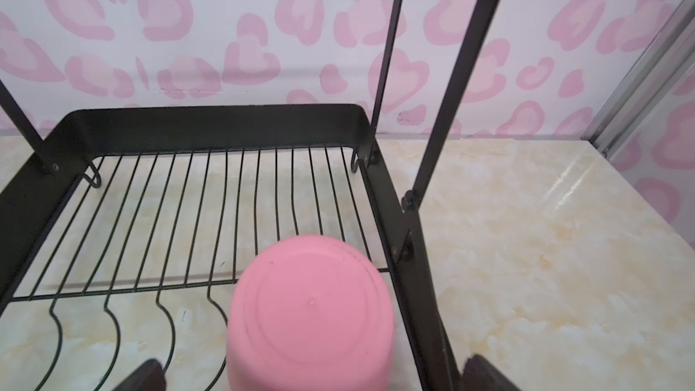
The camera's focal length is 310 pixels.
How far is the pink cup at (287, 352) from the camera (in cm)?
10.5
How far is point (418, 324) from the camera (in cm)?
19.2
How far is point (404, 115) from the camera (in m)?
0.412
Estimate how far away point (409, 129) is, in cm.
42.6
